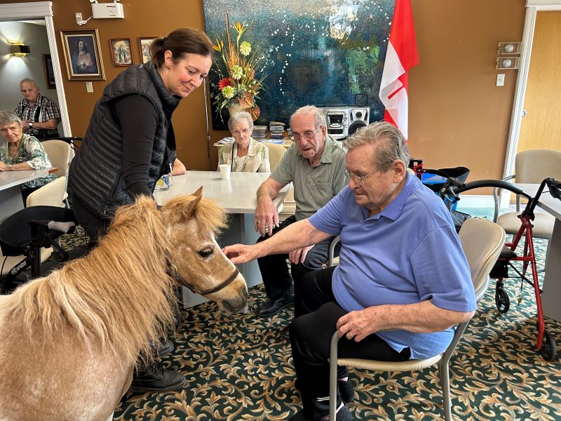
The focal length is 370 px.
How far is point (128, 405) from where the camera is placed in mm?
1753

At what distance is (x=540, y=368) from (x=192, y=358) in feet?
6.12

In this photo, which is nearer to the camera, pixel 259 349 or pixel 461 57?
pixel 259 349

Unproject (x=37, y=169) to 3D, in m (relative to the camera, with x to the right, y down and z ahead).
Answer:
(-2.10, -0.36, 3.18)

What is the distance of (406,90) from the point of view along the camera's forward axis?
4.21 metres

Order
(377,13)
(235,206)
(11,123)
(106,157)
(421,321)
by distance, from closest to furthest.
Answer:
(421,321) → (106,157) → (235,206) → (11,123) → (377,13)

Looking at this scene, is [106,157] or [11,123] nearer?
[106,157]

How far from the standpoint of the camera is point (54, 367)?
3.04 ft

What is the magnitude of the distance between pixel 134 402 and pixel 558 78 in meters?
5.44

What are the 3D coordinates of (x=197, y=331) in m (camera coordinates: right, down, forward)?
(-0.53, 0.76, 2.32)

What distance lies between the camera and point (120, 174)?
146cm

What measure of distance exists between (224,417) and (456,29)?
14.8 ft

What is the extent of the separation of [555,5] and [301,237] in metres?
4.33

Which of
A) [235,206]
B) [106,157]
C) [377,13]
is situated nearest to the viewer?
[106,157]

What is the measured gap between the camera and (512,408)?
169 centimetres

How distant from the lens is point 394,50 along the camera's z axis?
4.11m

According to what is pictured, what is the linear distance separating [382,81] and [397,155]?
3.31m

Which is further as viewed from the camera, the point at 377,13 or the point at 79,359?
the point at 377,13

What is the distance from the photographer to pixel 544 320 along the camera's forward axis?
234 centimetres

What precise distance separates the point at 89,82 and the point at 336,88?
3.20 meters

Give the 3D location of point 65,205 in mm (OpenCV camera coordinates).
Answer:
(-1995, -42, 3406)

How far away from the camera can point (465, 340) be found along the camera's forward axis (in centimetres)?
215

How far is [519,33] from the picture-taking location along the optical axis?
4.08 meters
